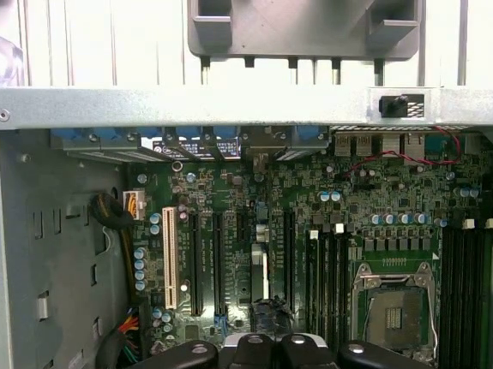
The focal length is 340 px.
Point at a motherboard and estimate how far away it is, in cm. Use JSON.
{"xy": [320, 243], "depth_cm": 29.3}
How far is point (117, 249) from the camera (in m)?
0.276
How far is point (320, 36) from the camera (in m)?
0.301
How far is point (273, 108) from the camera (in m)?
0.141
